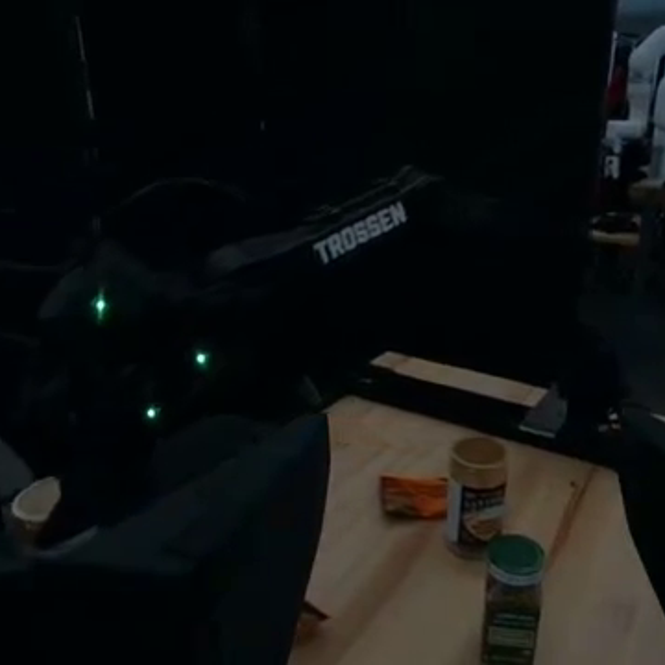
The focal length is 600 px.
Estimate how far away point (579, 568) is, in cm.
60.0
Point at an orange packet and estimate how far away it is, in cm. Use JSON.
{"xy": [416, 494], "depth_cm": 69.0}
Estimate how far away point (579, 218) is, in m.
1.42
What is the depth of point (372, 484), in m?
0.72
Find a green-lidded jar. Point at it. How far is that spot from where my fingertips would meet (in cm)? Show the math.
Where the fingertips would meet: pixel (475, 442), depth ≈ 11.0 cm
Green-lidded jar: pixel (514, 595), depth ≈ 45.1 cm
Forward = object depth - fingertip depth = 45.1 - 11.0 = 34.1 cm
Right of the fingertips ≈ 6.1 cm
Down from the fingertips ≈ 17.6 cm
Total distance = √(forward² + right² + down²) = √(34.1² + 6.1² + 17.6²) = 38.9 cm
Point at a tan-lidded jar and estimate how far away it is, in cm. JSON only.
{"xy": [477, 494], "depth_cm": 57.7}
